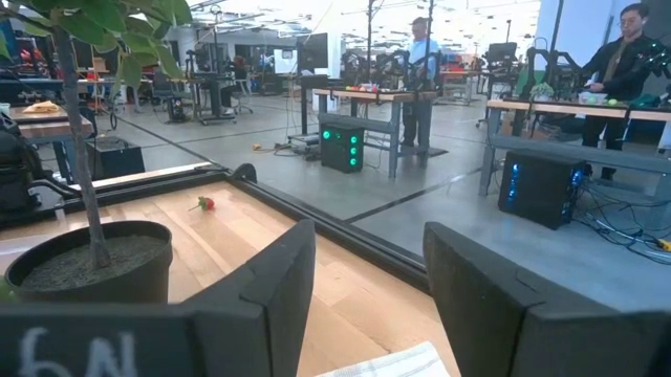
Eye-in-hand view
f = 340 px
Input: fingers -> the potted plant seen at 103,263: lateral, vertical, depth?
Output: left: 8.9 in / down: 4.7 in / forward: 6.6 in
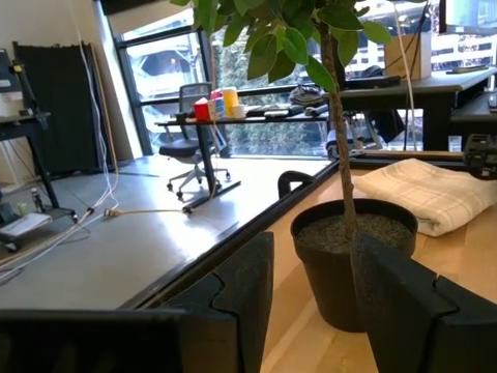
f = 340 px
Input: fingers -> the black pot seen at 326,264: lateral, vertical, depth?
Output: right: 1.0 in / down: 4.1 in / forward: 6.0 in
